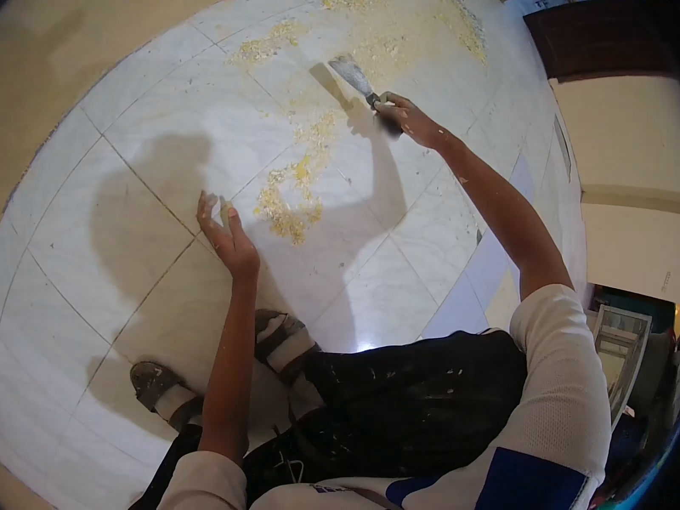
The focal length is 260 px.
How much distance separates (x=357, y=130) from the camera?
548 millimetres

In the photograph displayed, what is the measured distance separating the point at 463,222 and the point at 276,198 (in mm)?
569

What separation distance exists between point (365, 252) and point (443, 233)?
26.9cm

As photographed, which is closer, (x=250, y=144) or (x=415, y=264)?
(x=250, y=144)

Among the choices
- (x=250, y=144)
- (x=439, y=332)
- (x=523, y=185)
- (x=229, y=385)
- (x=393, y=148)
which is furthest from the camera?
(x=523, y=185)

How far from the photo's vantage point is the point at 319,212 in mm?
528

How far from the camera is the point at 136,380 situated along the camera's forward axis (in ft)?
1.17

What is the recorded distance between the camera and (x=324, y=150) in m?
0.52

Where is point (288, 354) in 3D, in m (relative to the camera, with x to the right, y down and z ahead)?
(-0.098, 0.195, 0.480)

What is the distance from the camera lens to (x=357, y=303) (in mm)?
595

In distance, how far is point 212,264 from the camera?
43.3 cm

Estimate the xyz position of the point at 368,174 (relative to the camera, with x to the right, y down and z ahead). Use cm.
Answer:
(6.6, -18.2, 57.4)

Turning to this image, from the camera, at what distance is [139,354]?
372 mm

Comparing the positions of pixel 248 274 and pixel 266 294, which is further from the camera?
pixel 266 294

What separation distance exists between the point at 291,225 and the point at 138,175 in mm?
316

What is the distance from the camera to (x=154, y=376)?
1.249 feet

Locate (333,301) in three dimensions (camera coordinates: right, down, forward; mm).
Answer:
(-13, 102, 565)

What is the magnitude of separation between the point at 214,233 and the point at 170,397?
354 millimetres

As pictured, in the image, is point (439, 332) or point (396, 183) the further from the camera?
point (439, 332)

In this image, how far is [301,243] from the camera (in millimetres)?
516

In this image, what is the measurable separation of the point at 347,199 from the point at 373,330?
320mm

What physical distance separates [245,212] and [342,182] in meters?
0.21

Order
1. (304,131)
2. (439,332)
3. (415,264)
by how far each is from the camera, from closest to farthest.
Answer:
(304,131), (415,264), (439,332)
